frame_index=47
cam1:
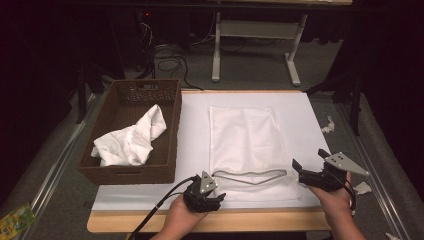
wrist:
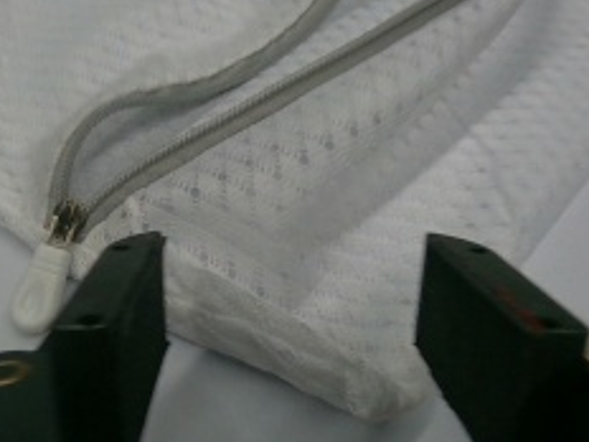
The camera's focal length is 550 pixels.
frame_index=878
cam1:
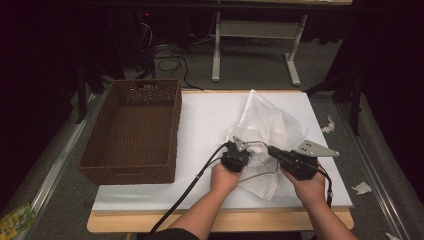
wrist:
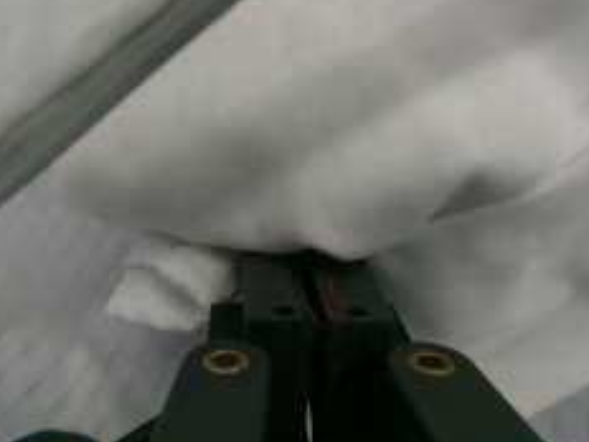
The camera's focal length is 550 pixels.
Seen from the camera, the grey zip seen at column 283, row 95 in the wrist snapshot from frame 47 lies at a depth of 15.2 cm.
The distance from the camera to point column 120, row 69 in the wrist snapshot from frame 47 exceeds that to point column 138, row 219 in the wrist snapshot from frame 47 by 2.9 cm.
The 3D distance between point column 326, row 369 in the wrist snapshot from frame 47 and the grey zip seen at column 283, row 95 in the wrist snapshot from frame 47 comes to 7.9 cm.
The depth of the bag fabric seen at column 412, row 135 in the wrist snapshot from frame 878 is 9.5 cm.
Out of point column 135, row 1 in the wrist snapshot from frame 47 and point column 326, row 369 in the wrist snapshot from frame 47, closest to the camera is point column 326, row 369 in the wrist snapshot from frame 47.
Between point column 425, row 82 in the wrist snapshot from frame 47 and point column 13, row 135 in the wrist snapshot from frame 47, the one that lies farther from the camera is point column 425, row 82 in the wrist snapshot from frame 47.
